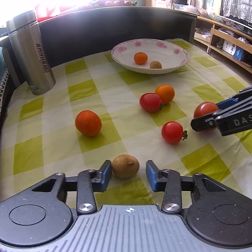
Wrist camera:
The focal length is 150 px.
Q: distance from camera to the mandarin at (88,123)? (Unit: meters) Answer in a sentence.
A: Relative to the camera, the mandarin at (88,123) sits at a depth of 0.175 m.
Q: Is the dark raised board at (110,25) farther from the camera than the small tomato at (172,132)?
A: Yes.
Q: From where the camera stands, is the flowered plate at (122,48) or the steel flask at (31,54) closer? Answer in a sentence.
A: Checking the flowered plate at (122,48) against the steel flask at (31,54), the one with less depth is the steel flask.
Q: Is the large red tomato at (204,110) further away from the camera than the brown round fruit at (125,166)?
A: Yes.
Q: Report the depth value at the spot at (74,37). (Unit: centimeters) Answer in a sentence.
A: The spot at (74,37) is at a depth of 31.3 cm.
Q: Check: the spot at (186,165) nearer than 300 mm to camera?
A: Yes.
